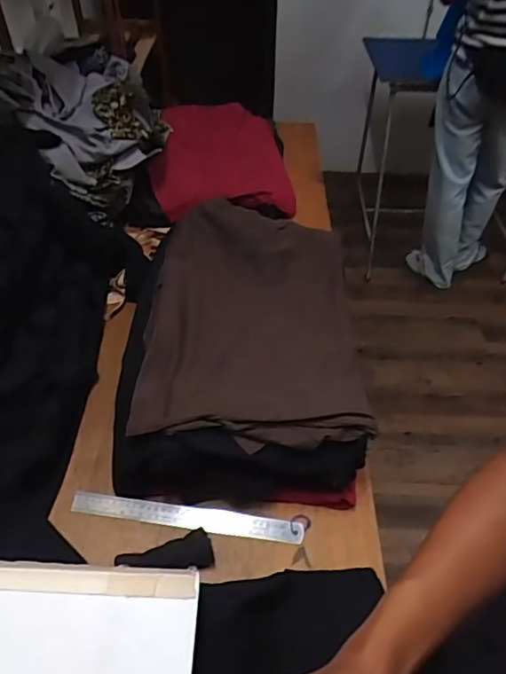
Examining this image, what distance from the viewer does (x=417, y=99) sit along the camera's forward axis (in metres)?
2.155

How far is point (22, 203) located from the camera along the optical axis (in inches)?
34.90

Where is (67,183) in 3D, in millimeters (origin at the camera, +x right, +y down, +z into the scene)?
(-360, -298, 1047)

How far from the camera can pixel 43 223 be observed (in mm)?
921

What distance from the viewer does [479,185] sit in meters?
2.089

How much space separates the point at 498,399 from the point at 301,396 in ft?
4.621

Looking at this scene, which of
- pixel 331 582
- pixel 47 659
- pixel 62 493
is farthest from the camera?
pixel 62 493

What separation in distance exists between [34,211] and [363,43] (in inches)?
81.37

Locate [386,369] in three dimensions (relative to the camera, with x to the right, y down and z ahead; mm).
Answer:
(481, 117, 1949)

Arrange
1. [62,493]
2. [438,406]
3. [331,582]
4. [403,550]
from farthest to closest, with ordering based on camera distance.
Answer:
[438,406], [403,550], [62,493], [331,582]

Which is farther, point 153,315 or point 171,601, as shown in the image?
point 153,315

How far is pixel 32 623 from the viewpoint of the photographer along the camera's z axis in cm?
51.4

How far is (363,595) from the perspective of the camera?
671 millimetres

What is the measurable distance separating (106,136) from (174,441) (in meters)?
0.731

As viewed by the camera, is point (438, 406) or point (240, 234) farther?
point (438, 406)

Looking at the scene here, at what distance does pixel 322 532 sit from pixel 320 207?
0.871 m

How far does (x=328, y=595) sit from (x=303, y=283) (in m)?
0.543

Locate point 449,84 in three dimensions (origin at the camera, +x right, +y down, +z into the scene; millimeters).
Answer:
(659, -847, 1815)

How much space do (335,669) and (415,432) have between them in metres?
1.551

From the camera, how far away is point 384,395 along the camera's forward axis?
6.141ft

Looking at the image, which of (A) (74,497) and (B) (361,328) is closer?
(A) (74,497)

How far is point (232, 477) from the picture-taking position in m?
0.739

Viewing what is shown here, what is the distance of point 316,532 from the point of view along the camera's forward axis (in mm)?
752
